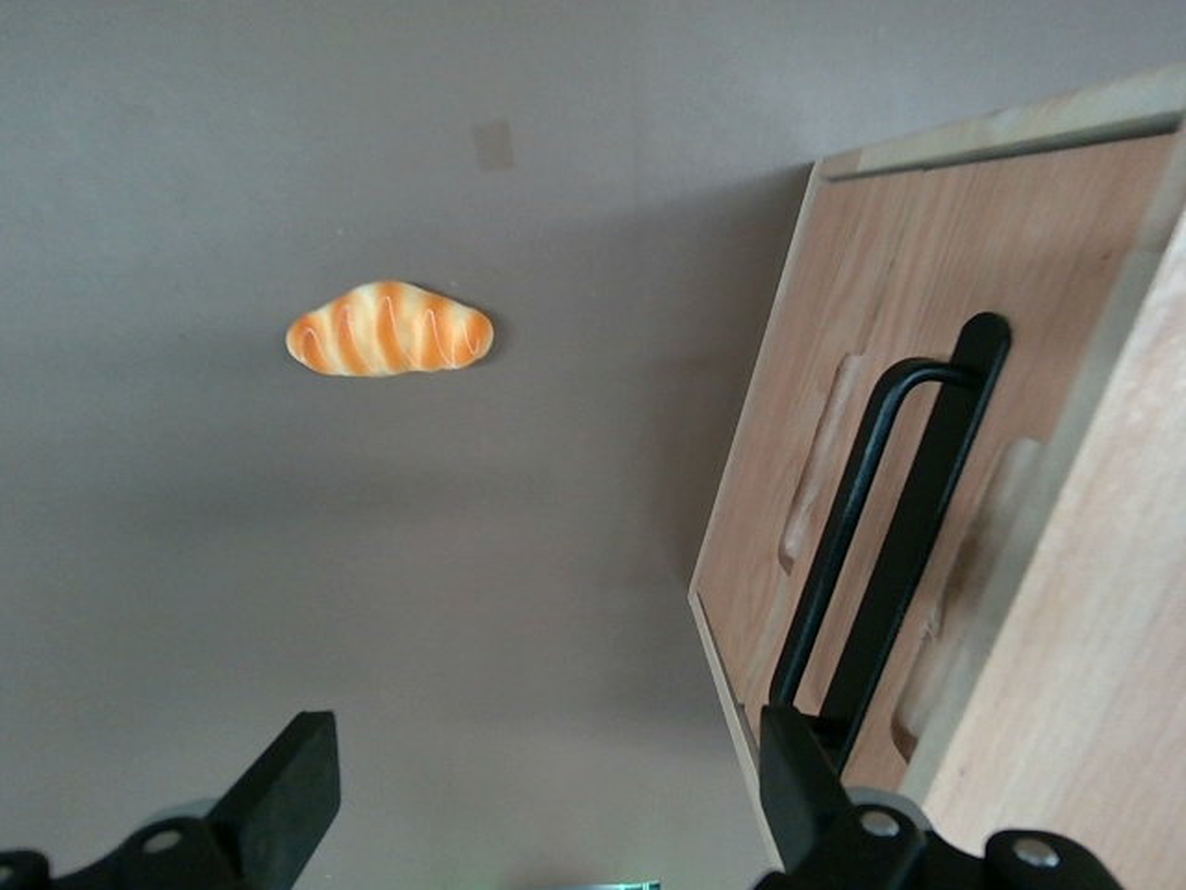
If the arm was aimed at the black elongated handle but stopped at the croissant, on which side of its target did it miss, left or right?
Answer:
left
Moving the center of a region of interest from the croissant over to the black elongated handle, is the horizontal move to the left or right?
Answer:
right
